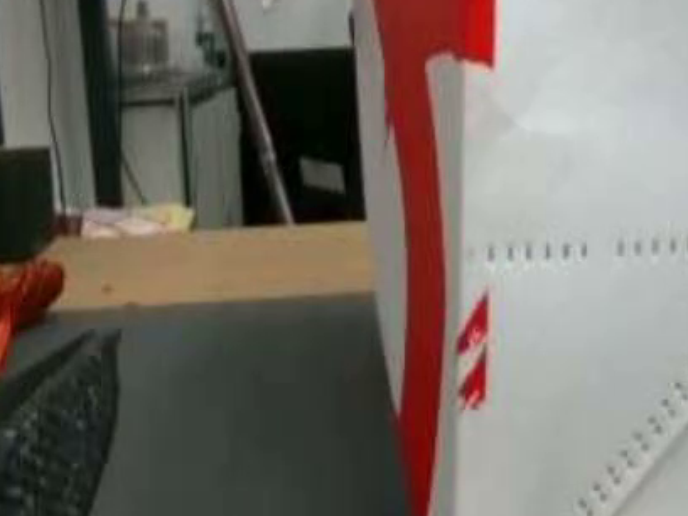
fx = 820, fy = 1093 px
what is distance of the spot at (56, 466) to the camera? 10.2 centimetres.
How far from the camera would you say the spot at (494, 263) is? 19.5 centimetres.
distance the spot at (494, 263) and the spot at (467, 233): 0.9 centimetres.
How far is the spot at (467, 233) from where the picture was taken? 19.3 centimetres.
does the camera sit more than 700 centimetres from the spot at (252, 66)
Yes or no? No.
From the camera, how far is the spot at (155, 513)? 32.8 centimetres.
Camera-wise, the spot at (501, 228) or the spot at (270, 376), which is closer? The spot at (501, 228).
